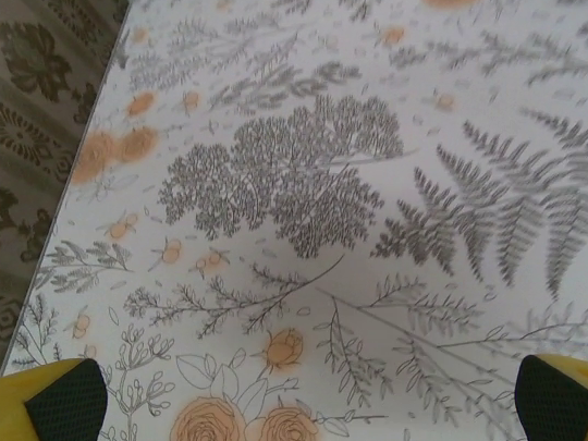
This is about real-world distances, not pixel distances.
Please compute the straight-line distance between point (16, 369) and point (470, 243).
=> Approx. 27.0 cm.
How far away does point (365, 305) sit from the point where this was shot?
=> Approx. 20.5 cm.
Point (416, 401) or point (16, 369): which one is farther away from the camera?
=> Point (16, 369).
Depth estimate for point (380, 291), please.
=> Approx. 20.6 cm.
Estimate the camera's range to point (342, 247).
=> Approx. 22.2 cm.
